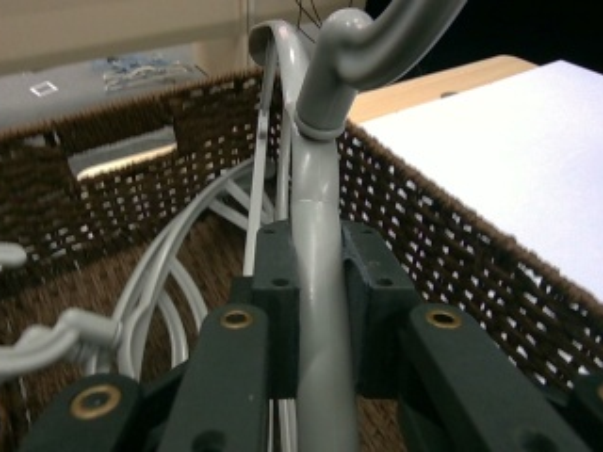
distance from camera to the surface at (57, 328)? approximately 17.2 cm
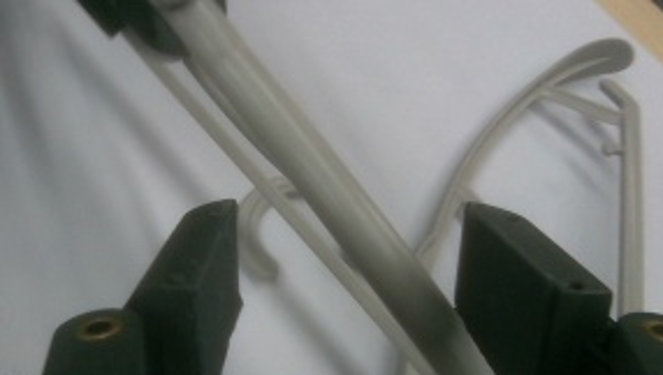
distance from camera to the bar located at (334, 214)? approximately 11.5 cm
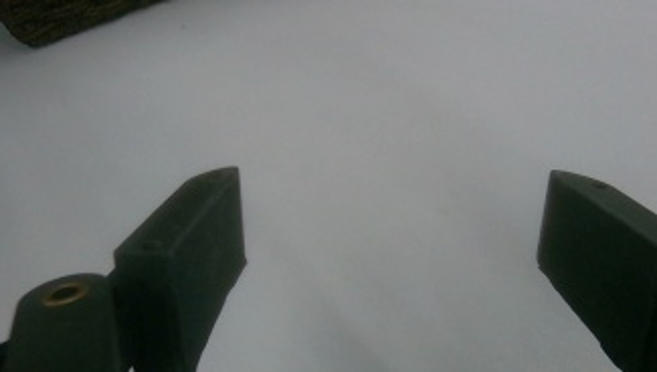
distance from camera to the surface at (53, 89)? approximately 29.1 cm
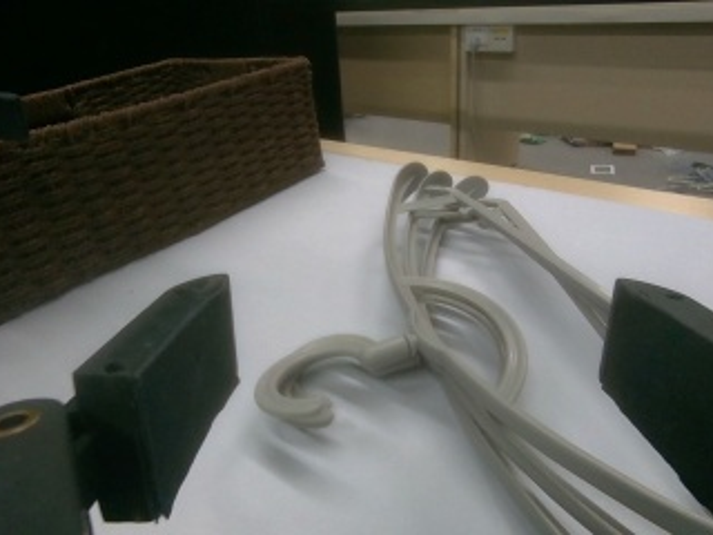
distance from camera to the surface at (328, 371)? approximately 28.4 cm
